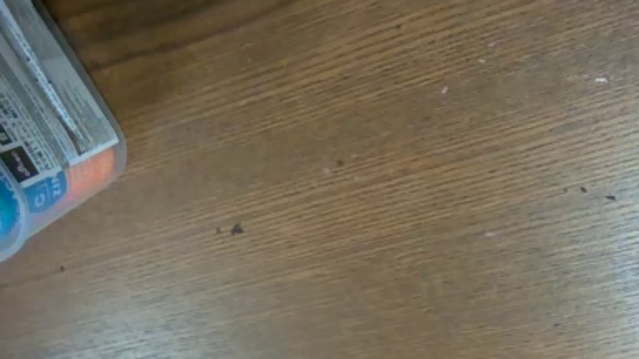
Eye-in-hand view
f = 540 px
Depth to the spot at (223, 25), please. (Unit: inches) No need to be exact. Roughly 8 in.
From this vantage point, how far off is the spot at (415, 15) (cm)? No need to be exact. Roughly 19 cm.
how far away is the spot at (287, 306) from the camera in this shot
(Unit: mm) Roughly 243 mm.
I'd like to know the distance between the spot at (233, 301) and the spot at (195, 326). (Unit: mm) Roughly 25 mm.
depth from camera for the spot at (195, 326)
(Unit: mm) Roughly 257 mm.
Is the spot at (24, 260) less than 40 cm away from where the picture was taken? Yes.
